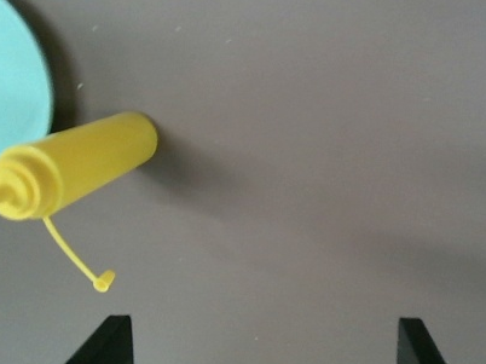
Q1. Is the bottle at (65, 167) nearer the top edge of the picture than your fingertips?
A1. Yes.

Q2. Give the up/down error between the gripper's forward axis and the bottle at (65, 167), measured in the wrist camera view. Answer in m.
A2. I'd say 0.040 meters up.

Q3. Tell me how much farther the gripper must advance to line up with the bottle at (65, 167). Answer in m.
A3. 0.133 meters in the pointing direction.

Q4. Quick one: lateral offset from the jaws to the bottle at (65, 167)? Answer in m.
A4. Probably 0.134 meters left.

